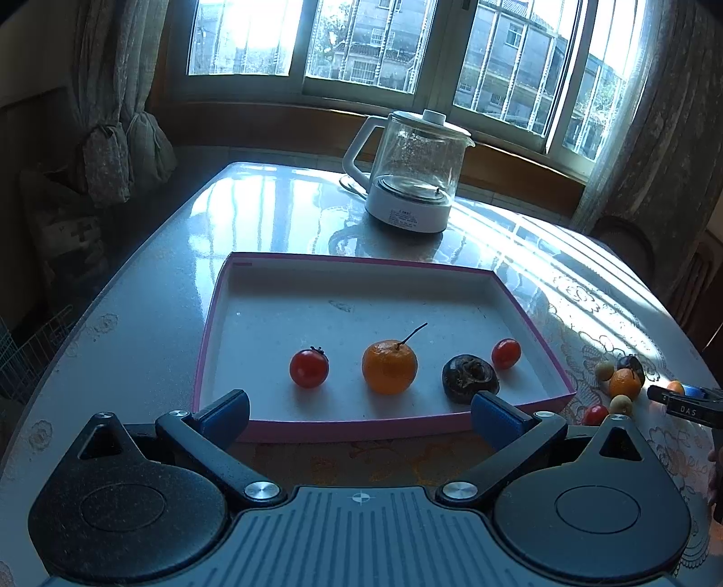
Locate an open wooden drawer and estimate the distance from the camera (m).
This photo doesn't show any open wooden drawer.
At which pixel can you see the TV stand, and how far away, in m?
I don't see the TV stand anywhere in the frame.
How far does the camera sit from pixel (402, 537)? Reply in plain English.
It's about 0.048 metres away.
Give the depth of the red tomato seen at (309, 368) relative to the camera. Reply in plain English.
Roughly 0.234 metres from the viewpoint.
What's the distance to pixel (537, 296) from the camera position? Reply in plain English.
I'd say 0.428 metres.
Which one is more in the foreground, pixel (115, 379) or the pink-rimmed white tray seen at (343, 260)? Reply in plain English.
Pixel (115, 379) is in front.
